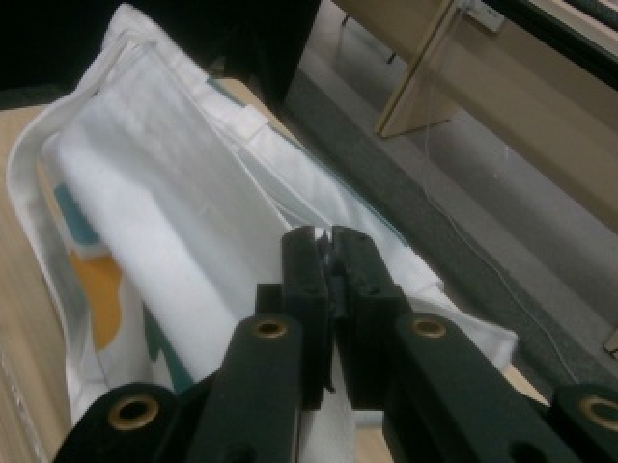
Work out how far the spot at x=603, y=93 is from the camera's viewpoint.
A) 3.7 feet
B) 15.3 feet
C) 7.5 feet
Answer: A) 3.7 feet
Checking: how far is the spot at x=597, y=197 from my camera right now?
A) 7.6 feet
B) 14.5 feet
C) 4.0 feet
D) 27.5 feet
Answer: C) 4.0 feet
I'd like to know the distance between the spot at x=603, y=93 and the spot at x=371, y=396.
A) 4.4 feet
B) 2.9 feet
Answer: A) 4.4 feet
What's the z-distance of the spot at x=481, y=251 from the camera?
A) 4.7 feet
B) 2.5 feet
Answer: A) 4.7 feet
